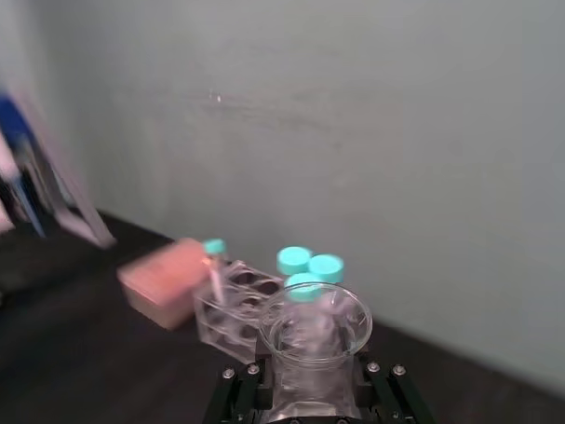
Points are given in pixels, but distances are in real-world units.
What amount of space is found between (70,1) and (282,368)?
1318 mm

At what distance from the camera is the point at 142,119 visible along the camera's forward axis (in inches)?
40.34

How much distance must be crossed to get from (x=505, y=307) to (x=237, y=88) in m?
0.663

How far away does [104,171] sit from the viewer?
1.220m

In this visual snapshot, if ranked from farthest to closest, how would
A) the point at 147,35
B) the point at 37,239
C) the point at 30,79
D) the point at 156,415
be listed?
the point at 30,79, the point at 147,35, the point at 37,239, the point at 156,415

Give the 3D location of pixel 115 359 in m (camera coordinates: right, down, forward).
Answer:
(-0.174, 0.154, 0.383)

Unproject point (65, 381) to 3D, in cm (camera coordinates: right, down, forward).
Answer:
(-21.0, 16.4, 35.4)

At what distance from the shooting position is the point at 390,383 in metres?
0.128

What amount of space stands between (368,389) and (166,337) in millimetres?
338

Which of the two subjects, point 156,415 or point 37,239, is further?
point 37,239

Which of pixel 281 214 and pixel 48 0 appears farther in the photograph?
pixel 48 0

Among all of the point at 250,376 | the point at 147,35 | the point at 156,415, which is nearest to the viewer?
the point at 250,376

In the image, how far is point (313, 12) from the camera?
0.655 meters

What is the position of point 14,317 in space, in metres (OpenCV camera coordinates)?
(-0.300, 0.118, 0.408)

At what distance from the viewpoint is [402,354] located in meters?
0.429

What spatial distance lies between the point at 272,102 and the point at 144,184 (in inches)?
21.48

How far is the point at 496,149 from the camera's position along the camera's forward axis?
549 mm

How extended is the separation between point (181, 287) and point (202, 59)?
0.597 metres

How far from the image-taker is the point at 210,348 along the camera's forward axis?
1.347ft

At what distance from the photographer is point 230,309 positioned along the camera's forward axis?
0.404 meters

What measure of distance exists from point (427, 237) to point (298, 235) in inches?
10.92

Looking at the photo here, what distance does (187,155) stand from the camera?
955 mm

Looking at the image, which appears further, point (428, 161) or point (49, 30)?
point (49, 30)
